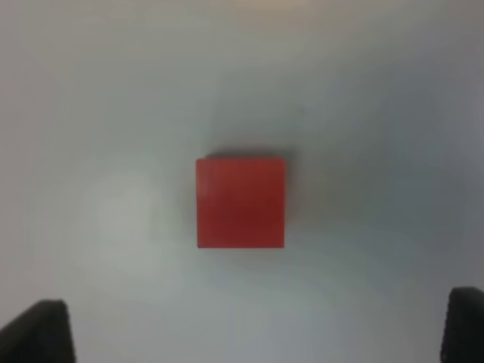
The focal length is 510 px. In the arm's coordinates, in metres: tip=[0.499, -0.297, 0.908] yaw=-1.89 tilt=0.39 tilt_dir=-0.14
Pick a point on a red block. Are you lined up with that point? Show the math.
Red block: at (240, 191)
Going straight down, the gripper lands at: (250, 255)
Gap right in the picture ≈ -0.004 m
Gap up in the picture ≈ 0.029 m
Picture right, in the arm's axes = (cos(yaw), sin(yaw)) = (cos(-1.89), sin(-1.89)) = (-0.314, -0.949)
Picture up, in the arm's axes = (-sin(yaw), cos(yaw)) = (0.949, -0.314)
Move = gap right × picture right + gap up × picture up = -0.004 × (-0.314, -0.949) + 0.029 × (0.949, -0.314) = (0.029, -0.005) m
Goal = tip + move = (0.499, -0.297) + (0.029, -0.005) = (0.528, -0.302) m
Length of the move = √(0.029² + (-0.005)²) = 0.029 m
Lined up (within 0.02 m)? 0.029 ≥ 0.02, so no
